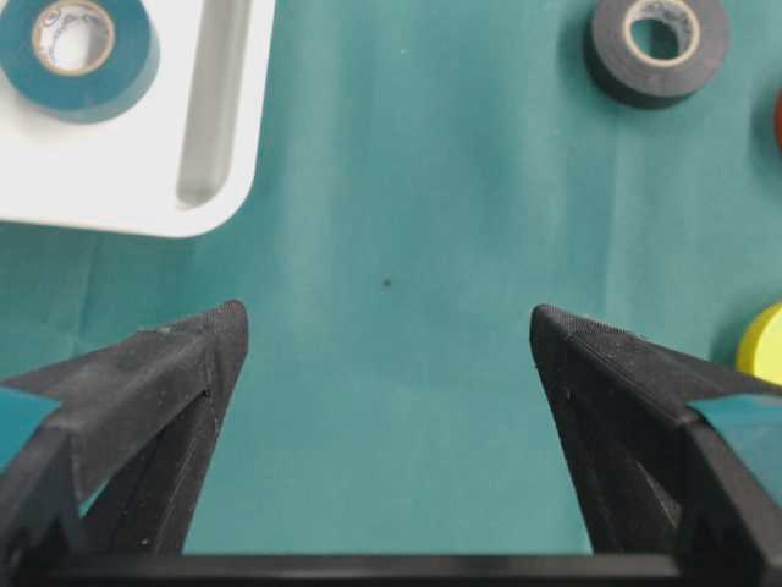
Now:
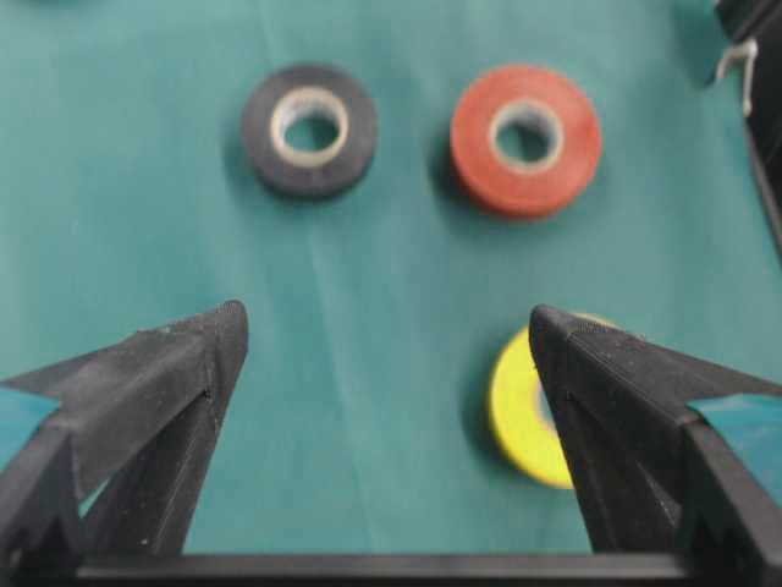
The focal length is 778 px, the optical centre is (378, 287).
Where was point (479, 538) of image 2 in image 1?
hidden
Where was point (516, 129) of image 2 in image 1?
out of view
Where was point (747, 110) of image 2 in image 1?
out of view
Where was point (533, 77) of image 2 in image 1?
out of view
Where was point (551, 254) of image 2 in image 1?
out of view
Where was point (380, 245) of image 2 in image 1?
[686, 167]
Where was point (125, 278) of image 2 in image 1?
[438, 120]
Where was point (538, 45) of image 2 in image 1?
out of view
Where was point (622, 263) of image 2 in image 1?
out of view
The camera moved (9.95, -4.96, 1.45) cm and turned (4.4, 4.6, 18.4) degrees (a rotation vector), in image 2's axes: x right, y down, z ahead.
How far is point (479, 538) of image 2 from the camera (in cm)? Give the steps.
Match in image 1: hidden, so can't triangulate
Depth by eye: about 36.0 cm
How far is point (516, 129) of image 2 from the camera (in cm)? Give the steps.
Match in image 1: out of view, so can't triangulate
Depth by eye: about 40.6 cm
